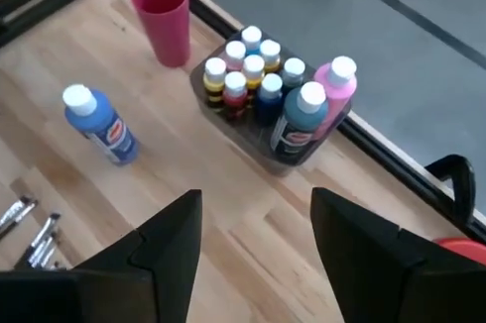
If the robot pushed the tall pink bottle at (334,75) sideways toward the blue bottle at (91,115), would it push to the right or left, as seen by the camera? Left.
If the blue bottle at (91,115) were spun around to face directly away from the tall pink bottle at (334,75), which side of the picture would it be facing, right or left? Left.
